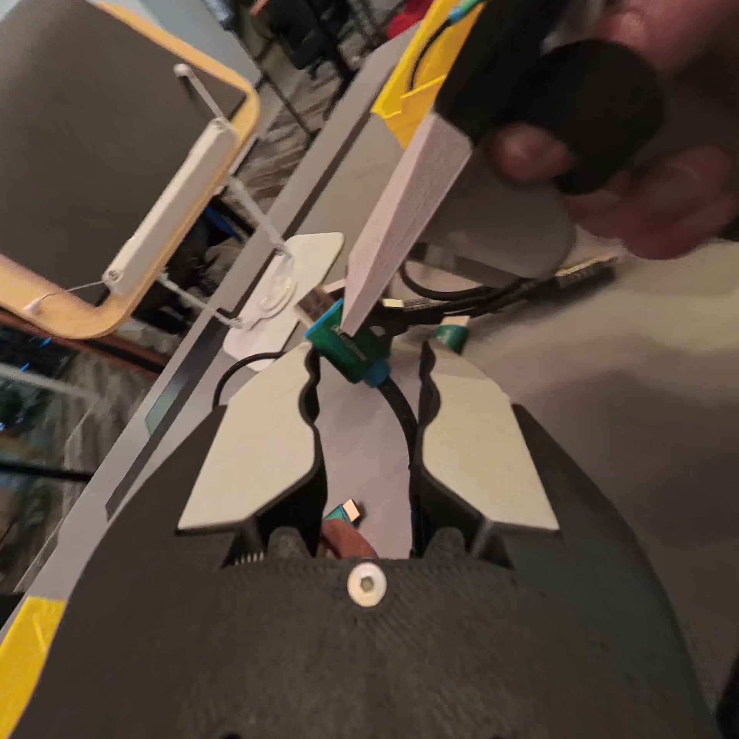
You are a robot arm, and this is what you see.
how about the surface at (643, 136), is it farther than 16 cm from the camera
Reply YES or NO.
NO
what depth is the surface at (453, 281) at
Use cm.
28.4 cm
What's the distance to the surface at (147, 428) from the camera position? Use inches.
21.9 in
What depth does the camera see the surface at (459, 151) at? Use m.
0.080 m
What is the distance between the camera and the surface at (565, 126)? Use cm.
7.8 cm
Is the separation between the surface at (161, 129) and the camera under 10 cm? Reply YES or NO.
NO
